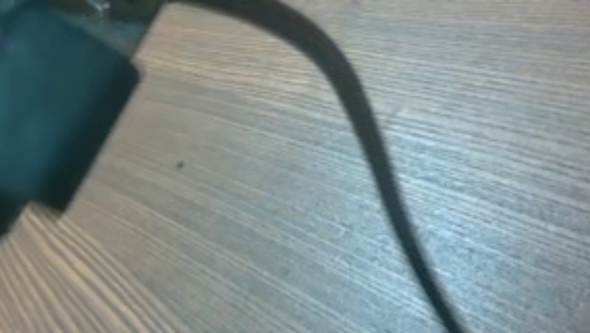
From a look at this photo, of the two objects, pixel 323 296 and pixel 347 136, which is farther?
pixel 347 136

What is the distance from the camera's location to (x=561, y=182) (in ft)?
0.802

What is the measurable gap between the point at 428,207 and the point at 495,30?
0.084 metres

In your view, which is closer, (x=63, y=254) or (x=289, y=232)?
(x=289, y=232)

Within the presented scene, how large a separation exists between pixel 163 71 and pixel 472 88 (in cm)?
24.1

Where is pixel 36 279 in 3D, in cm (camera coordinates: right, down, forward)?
(-17.3, 7.5, 43.5)

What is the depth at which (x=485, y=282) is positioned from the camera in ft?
0.799

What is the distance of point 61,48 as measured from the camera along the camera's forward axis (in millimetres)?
70

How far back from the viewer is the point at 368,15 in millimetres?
352

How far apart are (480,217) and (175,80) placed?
0.249 metres

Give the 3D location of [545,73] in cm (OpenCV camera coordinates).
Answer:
(9.6, -3.6, 26.9)

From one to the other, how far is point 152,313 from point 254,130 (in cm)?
11.1

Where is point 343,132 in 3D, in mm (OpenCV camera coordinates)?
(22, -16, 324)

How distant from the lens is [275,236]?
0.318 m

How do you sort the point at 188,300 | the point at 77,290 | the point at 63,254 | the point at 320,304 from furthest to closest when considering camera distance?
the point at 63,254
the point at 77,290
the point at 188,300
the point at 320,304

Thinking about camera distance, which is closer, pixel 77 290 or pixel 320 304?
pixel 320 304

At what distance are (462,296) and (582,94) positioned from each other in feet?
0.283

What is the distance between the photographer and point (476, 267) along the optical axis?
248 mm

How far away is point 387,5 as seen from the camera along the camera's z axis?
346 mm

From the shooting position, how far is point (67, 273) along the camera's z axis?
1.362 feet

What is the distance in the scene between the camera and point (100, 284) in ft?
1.271

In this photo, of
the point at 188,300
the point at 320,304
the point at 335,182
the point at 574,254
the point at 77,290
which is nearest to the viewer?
the point at 574,254
